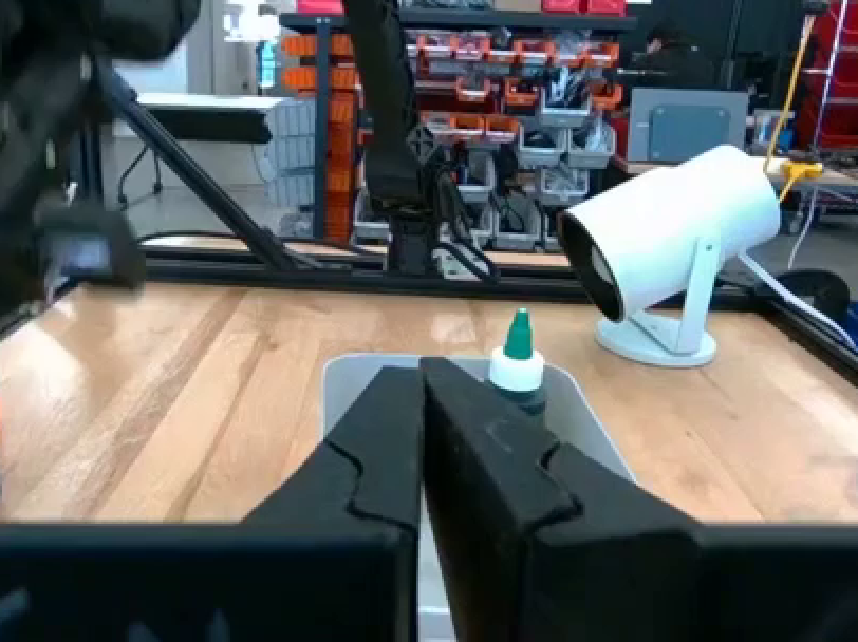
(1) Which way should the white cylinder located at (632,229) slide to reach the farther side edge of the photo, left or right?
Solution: left
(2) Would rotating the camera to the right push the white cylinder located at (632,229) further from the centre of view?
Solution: no
